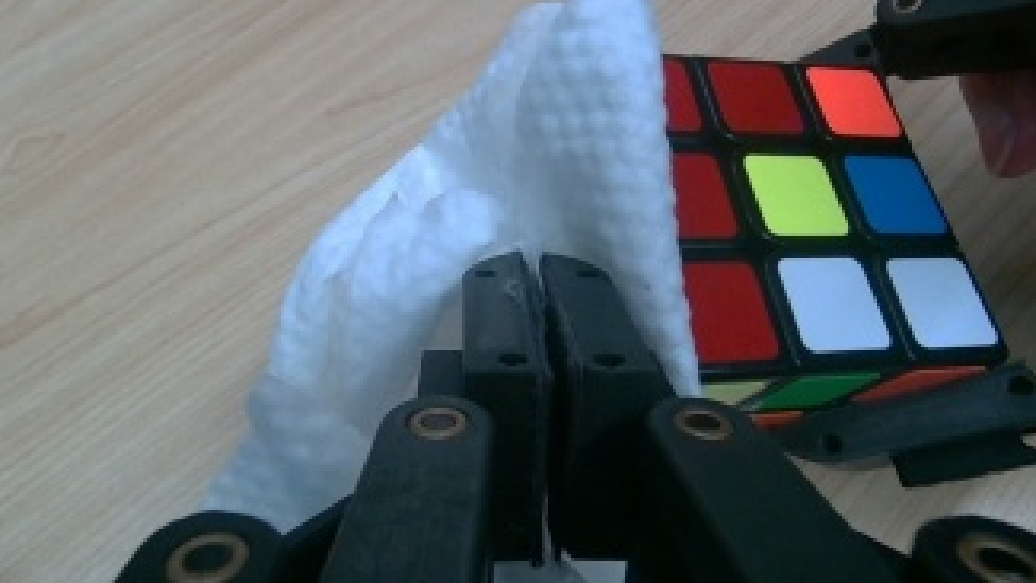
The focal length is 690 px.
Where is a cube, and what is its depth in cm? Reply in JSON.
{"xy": [808, 227], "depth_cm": 10.2}
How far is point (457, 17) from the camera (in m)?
0.23
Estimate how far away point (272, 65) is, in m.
0.23
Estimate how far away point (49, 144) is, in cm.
21.9
